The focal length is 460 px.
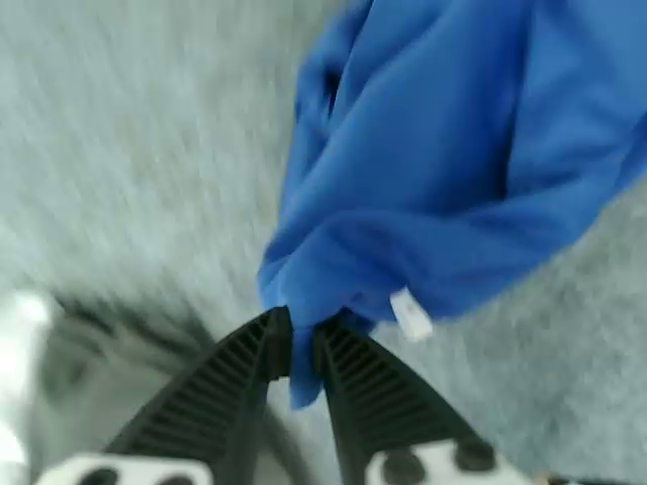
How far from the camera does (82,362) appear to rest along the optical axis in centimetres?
25.9

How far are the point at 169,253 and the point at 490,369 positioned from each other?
0.19 metres

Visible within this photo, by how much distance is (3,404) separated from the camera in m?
0.26

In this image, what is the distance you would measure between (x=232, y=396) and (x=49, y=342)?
209mm

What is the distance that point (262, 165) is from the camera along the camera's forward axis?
9.89 inches

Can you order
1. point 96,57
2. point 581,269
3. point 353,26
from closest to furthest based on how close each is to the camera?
1. point 353,26
2. point 581,269
3. point 96,57

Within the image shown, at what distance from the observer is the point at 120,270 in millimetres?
274

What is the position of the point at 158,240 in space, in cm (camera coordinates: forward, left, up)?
(26.7, 9.6, 0.1)

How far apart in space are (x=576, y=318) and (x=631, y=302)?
27 millimetres

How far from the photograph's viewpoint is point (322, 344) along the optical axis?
0.12m

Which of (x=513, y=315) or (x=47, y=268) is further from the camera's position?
(x=47, y=268)

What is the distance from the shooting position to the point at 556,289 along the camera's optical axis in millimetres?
236

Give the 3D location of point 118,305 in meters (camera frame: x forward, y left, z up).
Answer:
(0.275, 0.122, -0.037)

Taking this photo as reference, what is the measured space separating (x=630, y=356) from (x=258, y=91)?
239mm

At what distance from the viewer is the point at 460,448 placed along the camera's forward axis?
7.8 centimetres

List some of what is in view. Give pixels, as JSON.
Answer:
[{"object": "blue shirt", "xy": [445, 152]}, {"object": "white tag", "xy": [410, 313]}]

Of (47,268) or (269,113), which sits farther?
(47,268)

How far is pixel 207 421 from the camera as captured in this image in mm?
89
